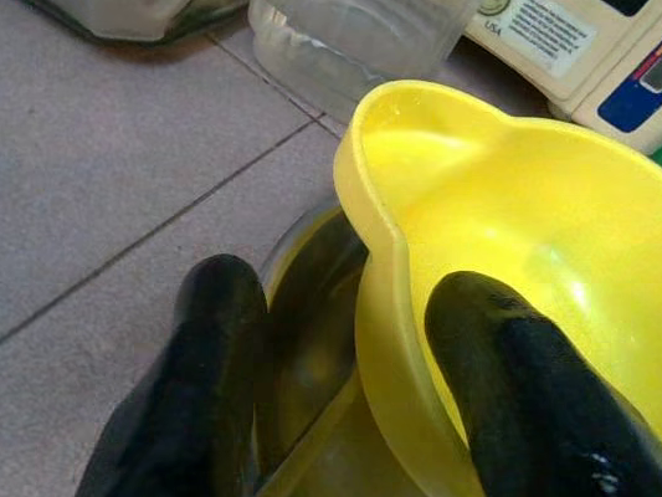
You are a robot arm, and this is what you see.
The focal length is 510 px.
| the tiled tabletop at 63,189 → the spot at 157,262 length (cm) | 3.9 |
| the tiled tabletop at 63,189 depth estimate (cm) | 15.5 |
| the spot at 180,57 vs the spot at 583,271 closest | spot at 583,271 |
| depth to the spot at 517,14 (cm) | 22.3 |
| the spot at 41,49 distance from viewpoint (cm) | 18.4 |
